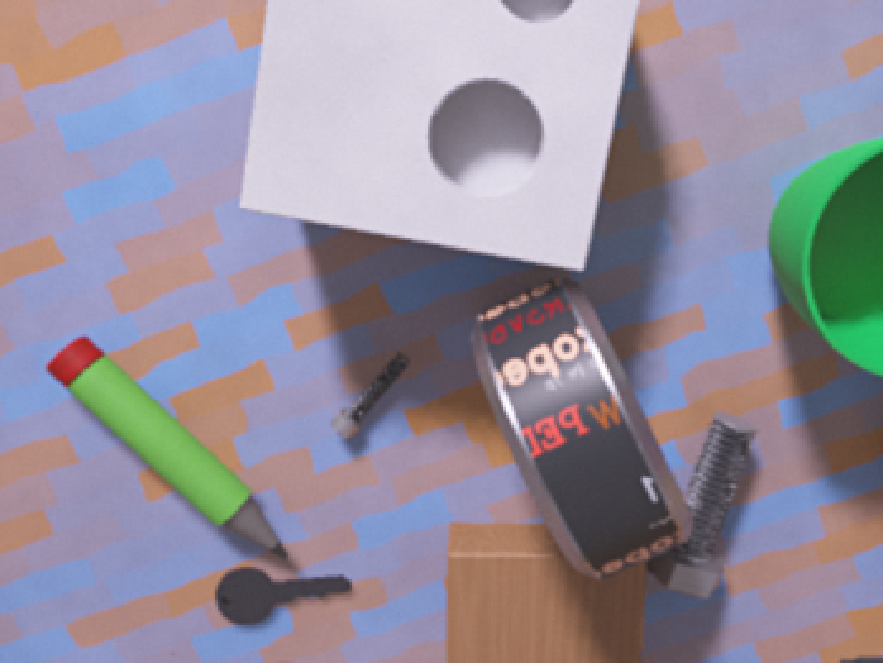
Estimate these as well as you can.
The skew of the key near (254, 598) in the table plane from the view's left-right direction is 6°.
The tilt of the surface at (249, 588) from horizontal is 1°.
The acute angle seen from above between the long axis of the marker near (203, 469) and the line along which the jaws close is 47°.
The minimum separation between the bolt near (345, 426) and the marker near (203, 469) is 3.7cm.
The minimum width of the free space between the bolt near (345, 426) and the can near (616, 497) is 2.9cm.
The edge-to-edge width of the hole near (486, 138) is 3.1cm.
